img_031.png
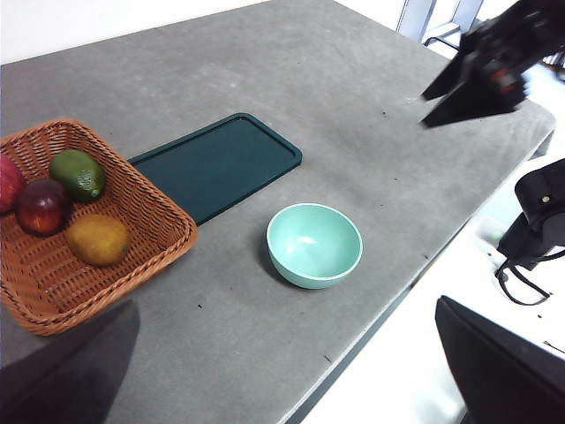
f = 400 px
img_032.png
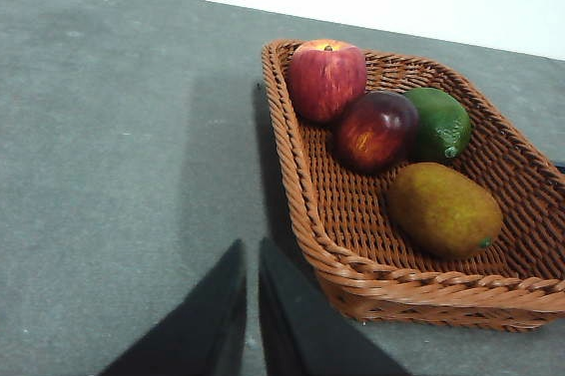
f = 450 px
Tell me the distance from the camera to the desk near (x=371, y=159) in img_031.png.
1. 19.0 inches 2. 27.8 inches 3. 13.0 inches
2.
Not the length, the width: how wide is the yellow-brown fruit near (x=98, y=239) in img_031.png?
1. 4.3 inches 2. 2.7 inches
2.
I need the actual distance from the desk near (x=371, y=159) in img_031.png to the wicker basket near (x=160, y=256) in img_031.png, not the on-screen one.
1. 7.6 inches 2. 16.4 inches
2.
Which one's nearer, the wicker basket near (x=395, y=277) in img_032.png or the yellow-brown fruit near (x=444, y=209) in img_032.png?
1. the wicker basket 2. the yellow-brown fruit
1.
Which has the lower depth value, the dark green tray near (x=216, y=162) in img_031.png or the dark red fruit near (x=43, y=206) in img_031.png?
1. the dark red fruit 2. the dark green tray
1.
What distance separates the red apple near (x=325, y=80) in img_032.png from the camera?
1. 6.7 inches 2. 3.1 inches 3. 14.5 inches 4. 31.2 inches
3.
